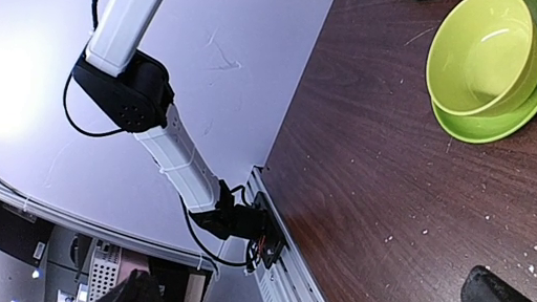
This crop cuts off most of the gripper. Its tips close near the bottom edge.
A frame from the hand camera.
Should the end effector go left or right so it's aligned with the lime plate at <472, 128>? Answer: right
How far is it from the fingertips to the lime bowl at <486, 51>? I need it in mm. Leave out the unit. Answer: 281
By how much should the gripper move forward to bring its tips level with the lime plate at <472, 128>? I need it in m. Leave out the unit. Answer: 0.179
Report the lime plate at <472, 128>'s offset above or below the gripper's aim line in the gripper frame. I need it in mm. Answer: 40 down
